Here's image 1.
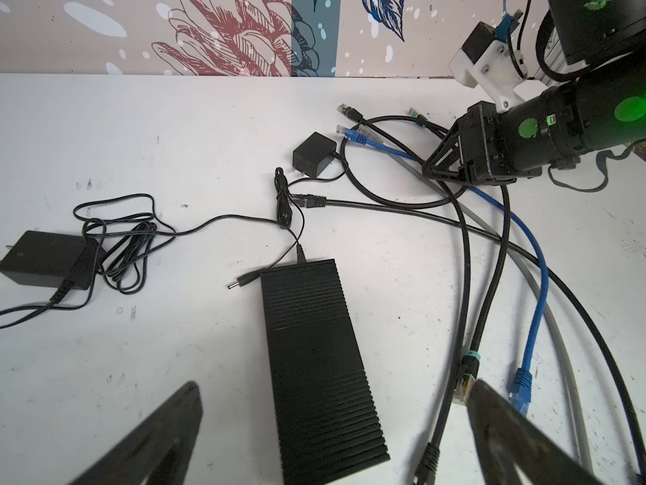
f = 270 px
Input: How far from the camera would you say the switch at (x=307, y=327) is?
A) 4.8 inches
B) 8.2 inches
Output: B) 8.2 inches
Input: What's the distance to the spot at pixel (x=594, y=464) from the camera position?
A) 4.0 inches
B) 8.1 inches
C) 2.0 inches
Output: B) 8.1 inches
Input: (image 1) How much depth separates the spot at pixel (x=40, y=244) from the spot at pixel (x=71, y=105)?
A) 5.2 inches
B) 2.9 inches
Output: A) 5.2 inches
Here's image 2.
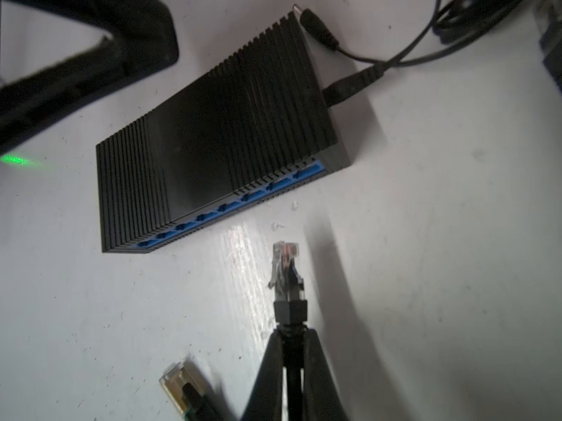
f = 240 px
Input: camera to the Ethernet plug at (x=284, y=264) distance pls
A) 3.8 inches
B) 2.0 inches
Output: A) 3.8 inches
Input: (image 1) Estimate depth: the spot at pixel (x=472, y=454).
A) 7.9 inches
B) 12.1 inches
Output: A) 7.9 inches
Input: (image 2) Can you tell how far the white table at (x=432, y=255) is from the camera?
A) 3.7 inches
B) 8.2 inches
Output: A) 3.7 inches
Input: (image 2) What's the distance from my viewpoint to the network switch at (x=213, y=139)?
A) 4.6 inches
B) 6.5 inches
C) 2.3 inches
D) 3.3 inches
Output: A) 4.6 inches
